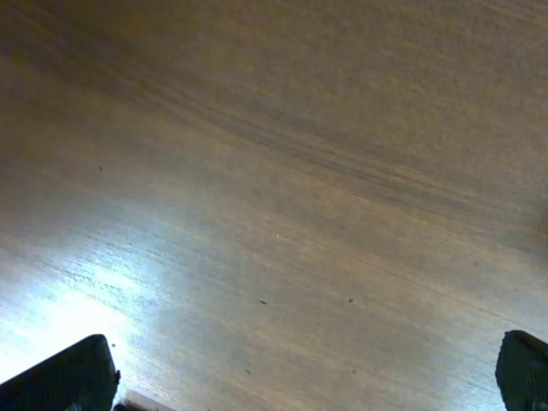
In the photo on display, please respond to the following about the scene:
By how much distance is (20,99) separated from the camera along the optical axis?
0.43 metres

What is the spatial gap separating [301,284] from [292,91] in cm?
17.7

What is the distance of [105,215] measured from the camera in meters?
0.43

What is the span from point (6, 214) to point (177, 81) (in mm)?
245

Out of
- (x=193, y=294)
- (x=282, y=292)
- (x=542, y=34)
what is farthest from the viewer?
(x=193, y=294)

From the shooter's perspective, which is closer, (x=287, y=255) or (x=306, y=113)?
(x=306, y=113)

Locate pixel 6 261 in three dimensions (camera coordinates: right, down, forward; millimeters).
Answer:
(-293, 62, 469)

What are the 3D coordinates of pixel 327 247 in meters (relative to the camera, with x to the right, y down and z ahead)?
(0.050, 0.039, 0.368)

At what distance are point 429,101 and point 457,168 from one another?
6.1 cm

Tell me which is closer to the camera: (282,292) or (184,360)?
(282,292)

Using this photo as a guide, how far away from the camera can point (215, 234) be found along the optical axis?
0.40 meters

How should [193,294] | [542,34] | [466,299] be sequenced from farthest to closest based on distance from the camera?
1. [193,294]
2. [466,299]
3. [542,34]

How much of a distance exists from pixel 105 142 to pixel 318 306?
0.26 m

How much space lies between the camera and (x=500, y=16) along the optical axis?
0.30 metres

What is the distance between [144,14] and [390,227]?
29.6 centimetres

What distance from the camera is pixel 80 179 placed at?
0.43 m

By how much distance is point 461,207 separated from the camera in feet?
1.08

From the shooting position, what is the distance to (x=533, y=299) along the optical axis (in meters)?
0.33

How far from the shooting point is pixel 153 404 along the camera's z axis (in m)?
0.45

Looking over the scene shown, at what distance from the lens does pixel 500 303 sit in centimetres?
33.3

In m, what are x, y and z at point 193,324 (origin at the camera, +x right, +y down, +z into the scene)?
(-0.081, 0.122, 0.418)

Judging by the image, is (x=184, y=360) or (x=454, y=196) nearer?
(x=454, y=196)

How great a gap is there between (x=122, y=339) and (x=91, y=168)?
183 mm
